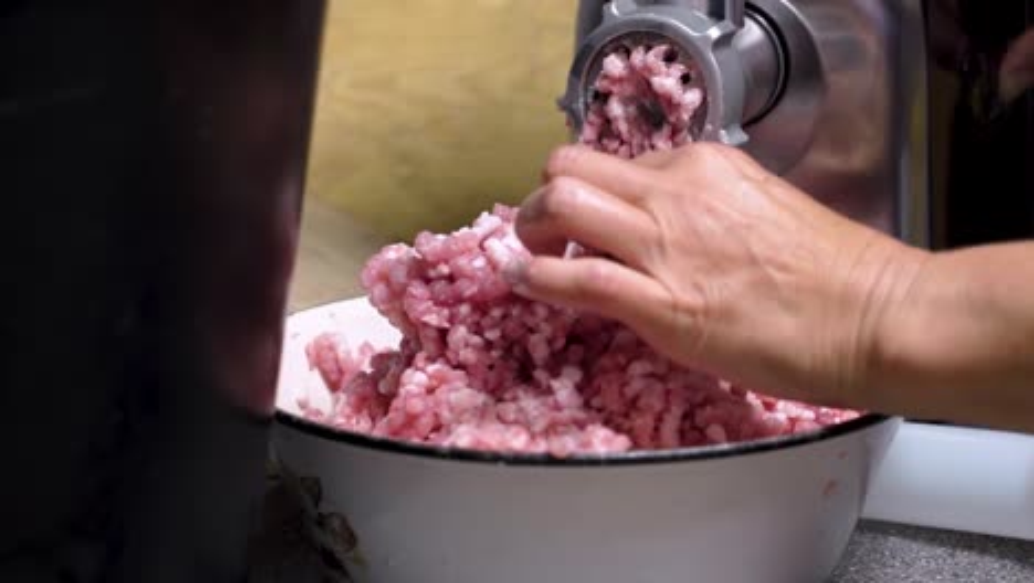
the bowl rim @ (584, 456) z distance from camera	87.0 cm
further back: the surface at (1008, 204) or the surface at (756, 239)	the surface at (1008, 204)
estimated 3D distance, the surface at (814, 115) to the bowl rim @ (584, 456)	29.0 cm
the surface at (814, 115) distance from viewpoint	108.6 cm
